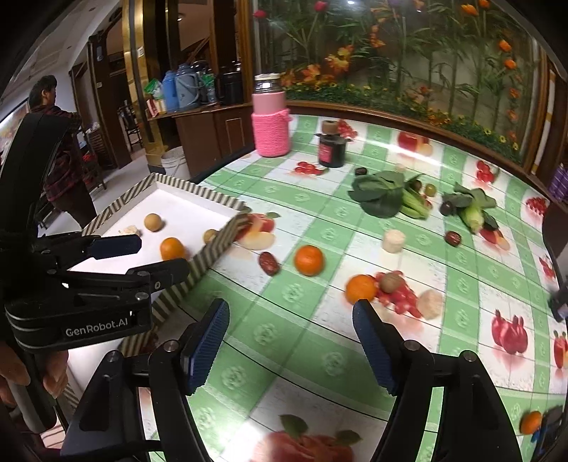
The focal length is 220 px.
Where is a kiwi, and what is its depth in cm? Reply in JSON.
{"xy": [391, 281], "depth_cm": 20.2}
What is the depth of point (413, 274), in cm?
22.7
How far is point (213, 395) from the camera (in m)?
0.145
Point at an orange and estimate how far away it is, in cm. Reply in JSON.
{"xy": [308, 258], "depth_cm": 22.2}
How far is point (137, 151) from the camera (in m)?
3.063
